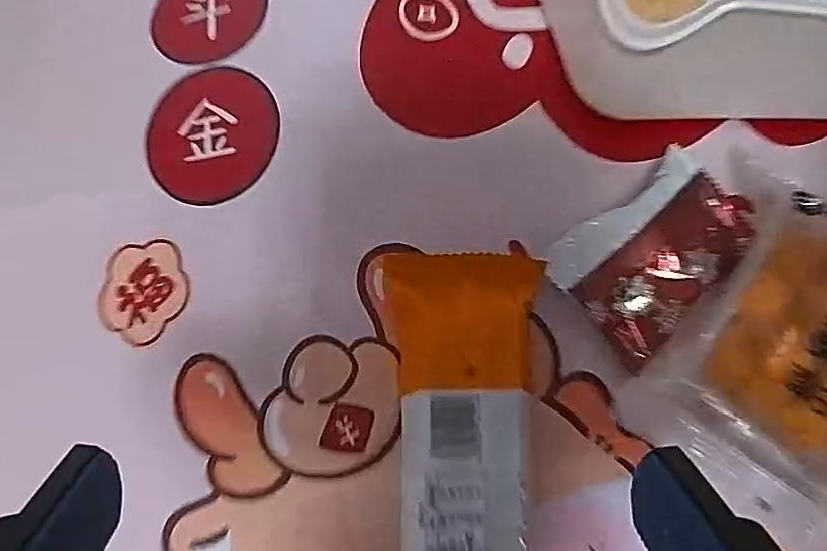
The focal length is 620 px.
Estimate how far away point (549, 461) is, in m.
0.191
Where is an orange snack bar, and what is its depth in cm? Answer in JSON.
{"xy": [460, 310], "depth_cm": 19.0}
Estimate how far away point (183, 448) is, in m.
0.194
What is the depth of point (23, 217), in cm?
22.3
